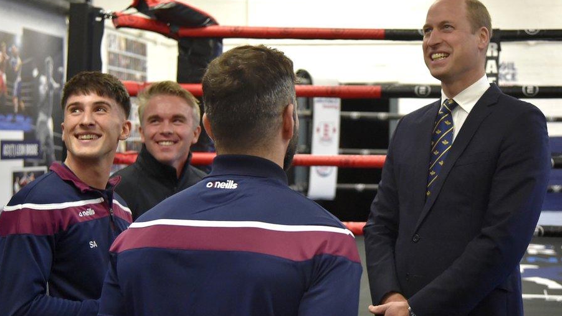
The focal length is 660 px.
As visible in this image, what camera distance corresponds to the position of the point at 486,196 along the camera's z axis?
169cm

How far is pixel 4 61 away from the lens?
4.94m

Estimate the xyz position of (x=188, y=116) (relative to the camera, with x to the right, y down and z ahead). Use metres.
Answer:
(-0.32, -0.14, 2.28)

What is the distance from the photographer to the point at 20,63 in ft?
17.1

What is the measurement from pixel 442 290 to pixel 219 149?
83cm

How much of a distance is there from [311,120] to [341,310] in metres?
5.66

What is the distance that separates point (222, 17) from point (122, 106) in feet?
23.3

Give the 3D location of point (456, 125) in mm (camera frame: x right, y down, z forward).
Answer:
(485, -89, 1830)

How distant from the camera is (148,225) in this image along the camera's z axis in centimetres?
100

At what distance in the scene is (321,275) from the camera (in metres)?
0.93

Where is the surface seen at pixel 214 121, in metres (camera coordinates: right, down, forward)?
(-0.10, -0.06, 1.03)

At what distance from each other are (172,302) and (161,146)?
4.30ft

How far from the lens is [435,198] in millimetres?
1731

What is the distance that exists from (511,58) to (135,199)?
6.91m

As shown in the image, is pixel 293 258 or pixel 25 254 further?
pixel 25 254

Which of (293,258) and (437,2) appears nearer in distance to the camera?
(293,258)

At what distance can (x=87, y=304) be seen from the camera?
1.50 meters

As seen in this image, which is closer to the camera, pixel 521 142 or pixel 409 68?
pixel 521 142

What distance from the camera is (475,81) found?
1.82 m

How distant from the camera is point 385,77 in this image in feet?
27.4

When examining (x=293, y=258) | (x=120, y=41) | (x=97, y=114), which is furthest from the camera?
(x=120, y=41)

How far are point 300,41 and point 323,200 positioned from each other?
2.17m

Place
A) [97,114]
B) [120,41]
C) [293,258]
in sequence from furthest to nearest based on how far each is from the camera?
[120,41]
[97,114]
[293,258]
